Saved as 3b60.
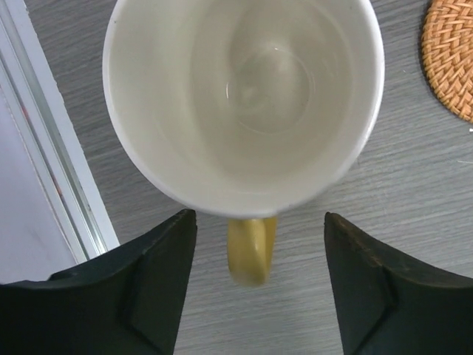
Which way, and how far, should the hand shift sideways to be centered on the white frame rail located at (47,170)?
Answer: left 15.1 cm
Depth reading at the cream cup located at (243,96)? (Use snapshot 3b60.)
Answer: 19.1 cm
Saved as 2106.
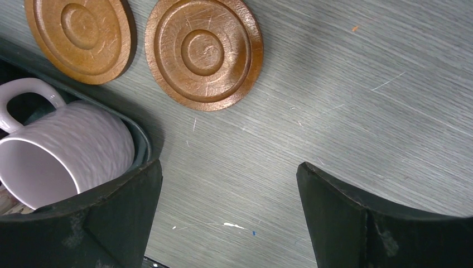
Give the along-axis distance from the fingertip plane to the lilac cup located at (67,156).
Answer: 4.0 cm
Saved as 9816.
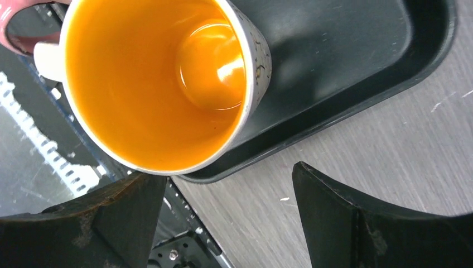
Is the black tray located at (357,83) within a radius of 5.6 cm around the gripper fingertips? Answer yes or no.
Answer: no
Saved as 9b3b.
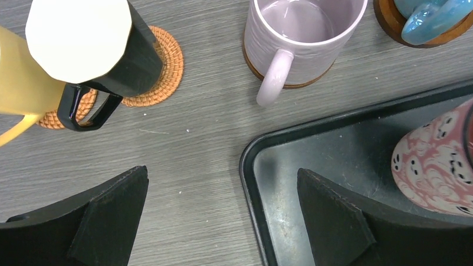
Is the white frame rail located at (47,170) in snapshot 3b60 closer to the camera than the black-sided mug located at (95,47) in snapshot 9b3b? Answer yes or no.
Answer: no
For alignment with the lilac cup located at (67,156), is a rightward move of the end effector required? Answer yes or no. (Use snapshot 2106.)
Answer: no
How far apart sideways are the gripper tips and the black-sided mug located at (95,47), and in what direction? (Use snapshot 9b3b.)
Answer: left 9.5 cm
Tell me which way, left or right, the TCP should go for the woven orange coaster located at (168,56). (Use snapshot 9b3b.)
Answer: left
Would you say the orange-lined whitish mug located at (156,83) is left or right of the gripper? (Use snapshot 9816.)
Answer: left
